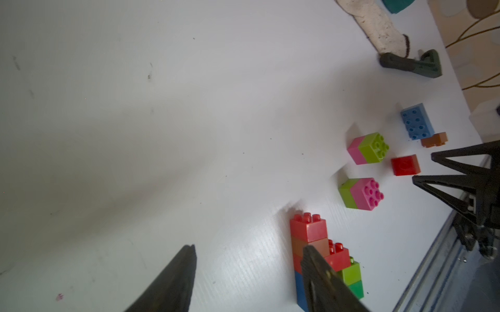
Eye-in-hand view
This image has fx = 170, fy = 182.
Question: Does the right side of the frame lie nearer to the red lego brick located at (405,166) than the left side does?
Answer: yes

Question: Suppose the image is cut down the middle and the two halves trade places. Would the pink-topped brick located at (365,192) then sit in the right-hand half?
Answer: no

Question: With pixel columns counted from the left edge, is the pink-topped brick located at (365,192)'s column minus the centre column negative or positive?
Answer: positive

Question: Which side of the image centre is crowded by the lime brick located at (374,148), left or right?
Answer: right

